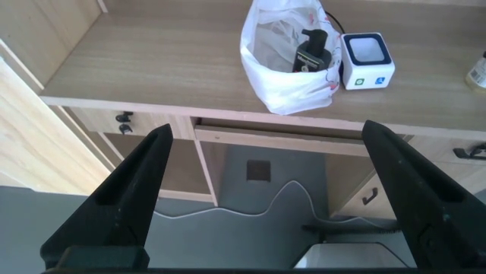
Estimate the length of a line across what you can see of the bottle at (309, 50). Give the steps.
Physical size ≈ 5.4 cm
Endpoints: (297, 50), (327, 50)
Size in the image = 327 - 297 = 30 px
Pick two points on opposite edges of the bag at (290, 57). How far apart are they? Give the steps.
Physical size ≈ 18.7 cm
Endpoints: (241, 57), (341, 57)
Size in the image = 341 - 241 = 100 px
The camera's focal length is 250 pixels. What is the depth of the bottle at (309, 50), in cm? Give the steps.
Depth = focal length · physical size / size in the image = 250 · 5.4 / 30 = 45.0 cm
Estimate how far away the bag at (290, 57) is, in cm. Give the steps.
Depth = focal length · physical size / size in the image = 250 · 18.7 / 100 = 46.8 cm
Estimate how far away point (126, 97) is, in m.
0.52
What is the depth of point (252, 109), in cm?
50.3
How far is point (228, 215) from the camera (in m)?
1.08
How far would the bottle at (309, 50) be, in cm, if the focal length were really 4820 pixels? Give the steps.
Depth = focal length · physical size / size in the image = 4820 · 5.4 / 30 = 867.6 cm
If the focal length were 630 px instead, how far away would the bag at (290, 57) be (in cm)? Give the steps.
Depth = focal length · physical size / size in the image = 630 · 18.7 / 100 = 117.8 cm
